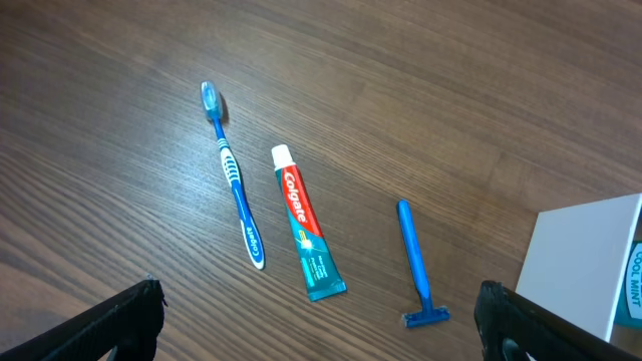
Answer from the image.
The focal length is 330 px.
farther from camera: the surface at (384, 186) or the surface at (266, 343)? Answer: surface at (384, 186)
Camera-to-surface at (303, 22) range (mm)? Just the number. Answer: 368
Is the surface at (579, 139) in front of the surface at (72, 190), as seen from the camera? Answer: no
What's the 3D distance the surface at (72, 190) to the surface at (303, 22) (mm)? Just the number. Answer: 291
